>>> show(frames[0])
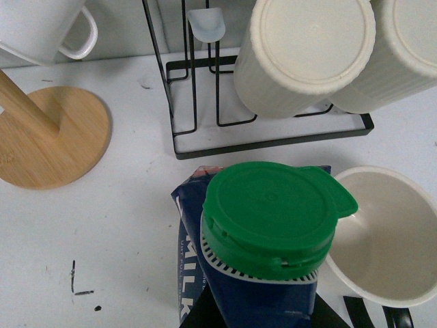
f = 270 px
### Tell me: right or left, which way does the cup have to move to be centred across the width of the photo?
Left.

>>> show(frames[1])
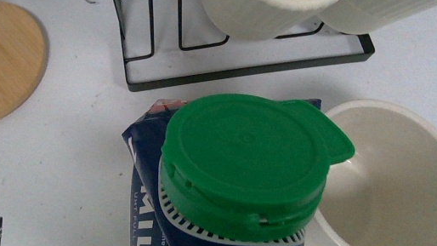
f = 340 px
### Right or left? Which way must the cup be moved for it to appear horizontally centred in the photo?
Left.

